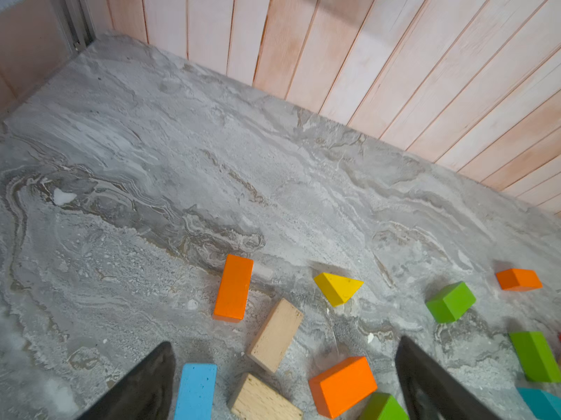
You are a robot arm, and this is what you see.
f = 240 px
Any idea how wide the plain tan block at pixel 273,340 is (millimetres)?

32 mm

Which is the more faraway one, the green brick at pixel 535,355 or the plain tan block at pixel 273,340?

The green brick

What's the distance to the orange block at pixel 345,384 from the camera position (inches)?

9.1 in

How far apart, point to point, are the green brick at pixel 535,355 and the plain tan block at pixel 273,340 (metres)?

0.376 m

